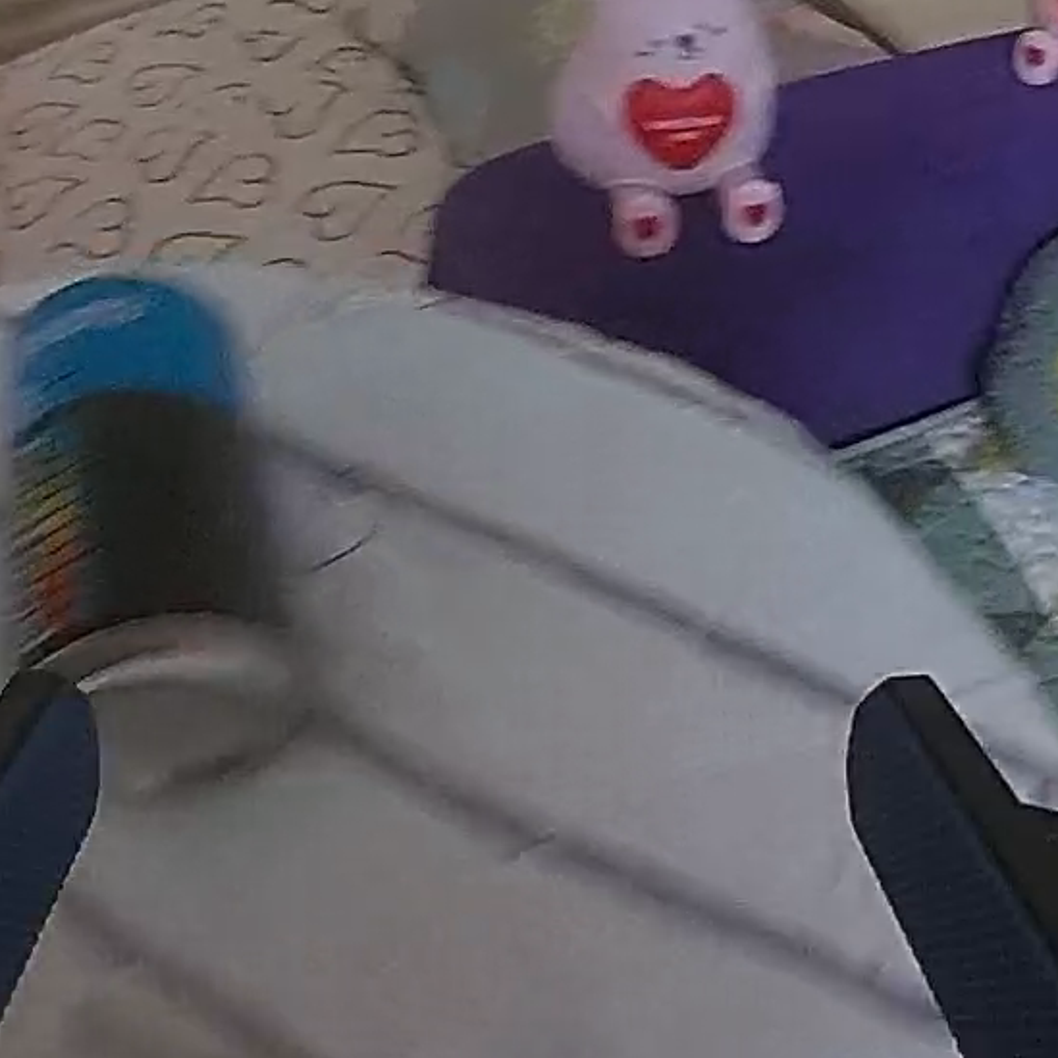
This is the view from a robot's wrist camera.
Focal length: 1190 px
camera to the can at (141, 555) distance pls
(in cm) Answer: 22.8 cm
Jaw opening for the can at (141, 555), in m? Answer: 0.054 m
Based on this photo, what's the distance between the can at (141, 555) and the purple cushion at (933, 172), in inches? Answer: 20.8 in
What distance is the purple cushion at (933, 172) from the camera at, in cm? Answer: 61.7 cm
